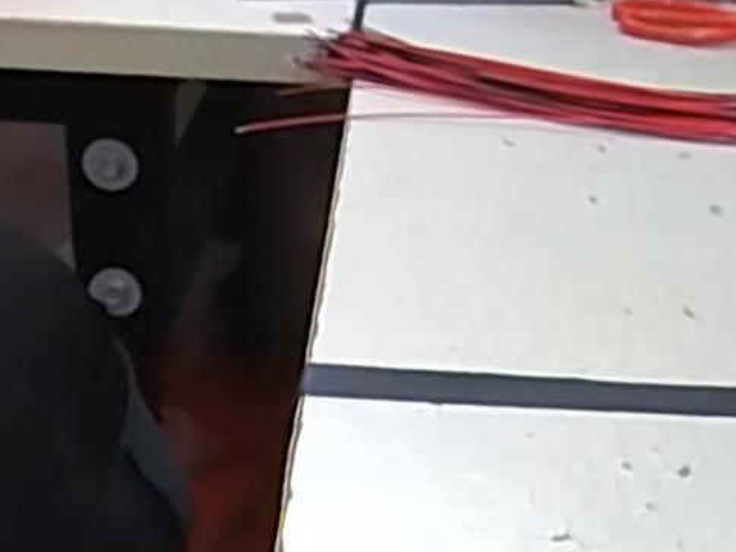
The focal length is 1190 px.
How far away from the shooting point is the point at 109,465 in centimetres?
38.7

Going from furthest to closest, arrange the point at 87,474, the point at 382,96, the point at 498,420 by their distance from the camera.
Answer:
the point at 382,96
the point at 87,474
the point at 498,420

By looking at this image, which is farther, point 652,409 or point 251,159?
point 251,159

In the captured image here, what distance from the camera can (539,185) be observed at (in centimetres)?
43.5

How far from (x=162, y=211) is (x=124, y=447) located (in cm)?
31.5

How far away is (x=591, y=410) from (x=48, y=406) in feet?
0.59

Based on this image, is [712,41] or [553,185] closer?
[553,185]

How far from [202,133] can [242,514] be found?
317 mm

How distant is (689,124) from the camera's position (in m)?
0.50

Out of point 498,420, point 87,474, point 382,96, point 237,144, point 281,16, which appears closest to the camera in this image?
point 498,420

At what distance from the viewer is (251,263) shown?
1061 millimetres

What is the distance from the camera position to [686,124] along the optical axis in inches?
19.57

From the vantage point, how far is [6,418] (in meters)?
0.38

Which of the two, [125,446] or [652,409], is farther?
[125,446]

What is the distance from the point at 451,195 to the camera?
1.395 feet

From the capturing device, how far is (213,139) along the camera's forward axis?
1.00 m

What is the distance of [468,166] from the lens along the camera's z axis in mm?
449

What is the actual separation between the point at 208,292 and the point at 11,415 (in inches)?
27.87

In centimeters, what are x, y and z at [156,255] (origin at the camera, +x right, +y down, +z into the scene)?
(-12.4, -1.2, 70.9)

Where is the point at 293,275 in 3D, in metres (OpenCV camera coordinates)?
(-0.065, -0.001, 1.054)

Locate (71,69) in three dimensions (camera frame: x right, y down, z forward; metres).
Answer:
(-0.149, -0.104, 0.606)

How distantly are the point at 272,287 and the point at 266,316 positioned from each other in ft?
0.11

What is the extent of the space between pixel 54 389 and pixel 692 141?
27.2 centimetres
